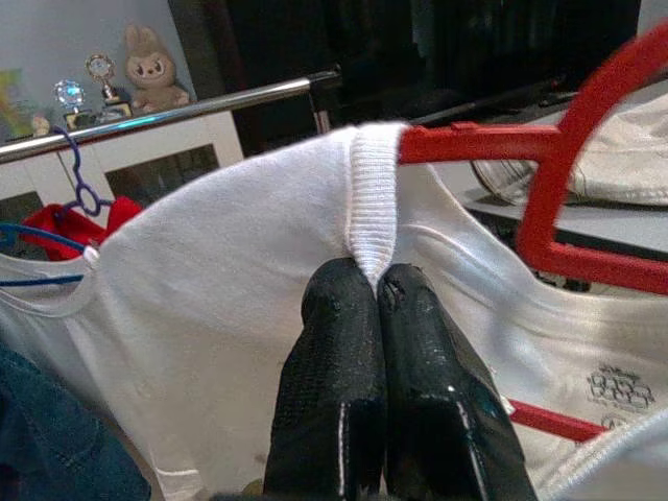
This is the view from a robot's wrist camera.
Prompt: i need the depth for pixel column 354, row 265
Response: around 90 millimetres

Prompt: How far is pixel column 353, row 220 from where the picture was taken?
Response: around 90 millimetres

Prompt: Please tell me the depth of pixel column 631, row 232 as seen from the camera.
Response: around 421 millimetres

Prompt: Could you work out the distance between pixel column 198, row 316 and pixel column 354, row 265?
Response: around 56 millimetres

